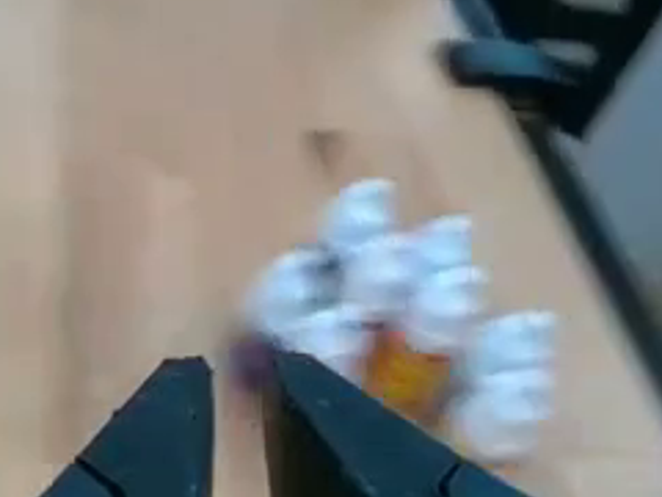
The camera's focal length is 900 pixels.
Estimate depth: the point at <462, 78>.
0.393 m.
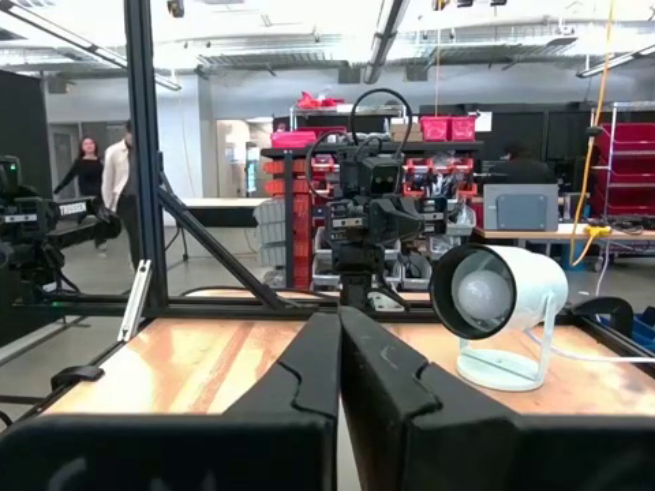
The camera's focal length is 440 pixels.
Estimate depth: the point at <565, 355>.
0.598 m.
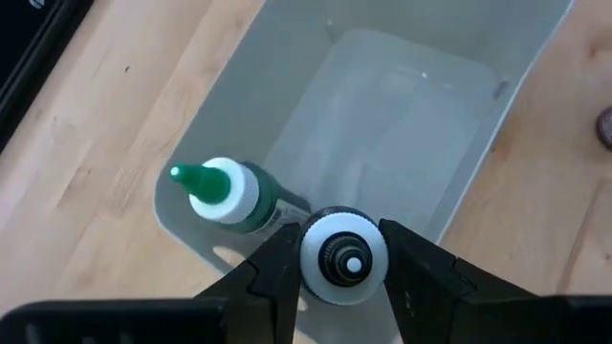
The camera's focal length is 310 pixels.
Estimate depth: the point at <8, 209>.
0.301 m.
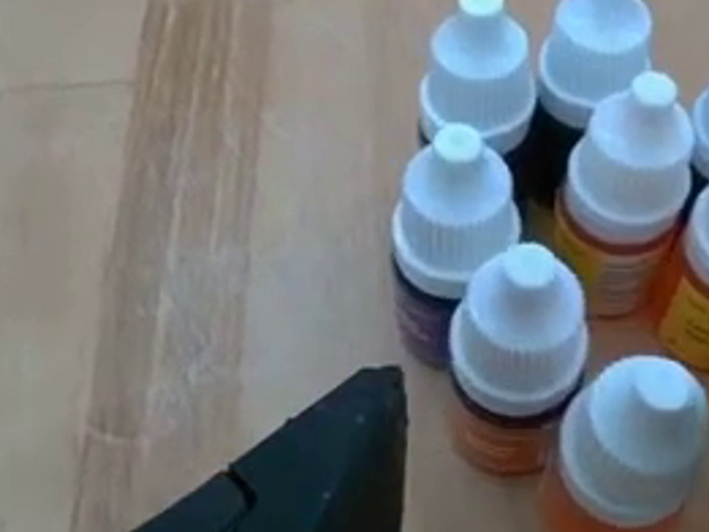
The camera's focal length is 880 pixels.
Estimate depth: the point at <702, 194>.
0.117 m.
